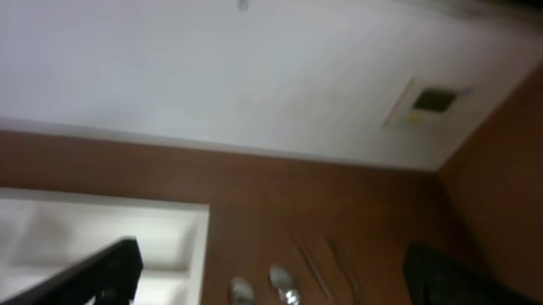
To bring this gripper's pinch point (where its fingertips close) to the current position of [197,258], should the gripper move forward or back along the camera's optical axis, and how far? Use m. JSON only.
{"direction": "forward", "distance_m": 0.328}

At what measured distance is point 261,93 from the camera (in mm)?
553

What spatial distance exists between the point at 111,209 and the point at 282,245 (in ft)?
0.998

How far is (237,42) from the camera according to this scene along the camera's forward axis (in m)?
0.475

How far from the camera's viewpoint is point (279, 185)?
616 millimetres

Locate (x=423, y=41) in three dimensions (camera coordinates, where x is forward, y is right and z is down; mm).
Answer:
(483, 274, -195)

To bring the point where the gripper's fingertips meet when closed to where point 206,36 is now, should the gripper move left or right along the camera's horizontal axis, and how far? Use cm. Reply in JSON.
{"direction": "left", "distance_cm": 10.6}

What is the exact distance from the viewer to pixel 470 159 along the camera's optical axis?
2.161ft

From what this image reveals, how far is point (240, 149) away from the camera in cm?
66.2

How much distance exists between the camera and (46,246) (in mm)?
428

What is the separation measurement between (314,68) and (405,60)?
0.169m

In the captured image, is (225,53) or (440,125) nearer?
(225,53)

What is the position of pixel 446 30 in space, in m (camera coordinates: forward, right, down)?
(0.472, 0.307, -0.209)

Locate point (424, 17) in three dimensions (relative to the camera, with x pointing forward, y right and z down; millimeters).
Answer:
(454, 259, -224)

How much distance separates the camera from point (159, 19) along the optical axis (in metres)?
0.443

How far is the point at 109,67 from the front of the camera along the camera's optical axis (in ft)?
1.639

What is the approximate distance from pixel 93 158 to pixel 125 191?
11.4 centimetres

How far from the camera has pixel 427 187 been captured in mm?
704

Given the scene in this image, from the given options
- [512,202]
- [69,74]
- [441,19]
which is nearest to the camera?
[441,19]

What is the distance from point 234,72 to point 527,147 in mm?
594

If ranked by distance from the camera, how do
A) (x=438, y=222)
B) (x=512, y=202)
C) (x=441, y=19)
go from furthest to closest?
(x=438, y=222) > (x=512, y=202) > (x=441, y=19)

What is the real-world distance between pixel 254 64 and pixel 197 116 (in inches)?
6.85

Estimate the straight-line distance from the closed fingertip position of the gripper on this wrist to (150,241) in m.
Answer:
0.447

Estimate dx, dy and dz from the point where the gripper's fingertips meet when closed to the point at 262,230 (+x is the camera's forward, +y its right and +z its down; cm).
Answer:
(43.8, -1.2, 11.7)

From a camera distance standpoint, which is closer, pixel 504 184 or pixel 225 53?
pixel 225 53

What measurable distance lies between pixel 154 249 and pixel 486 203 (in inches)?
27.47

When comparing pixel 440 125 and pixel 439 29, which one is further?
pixel 440 125
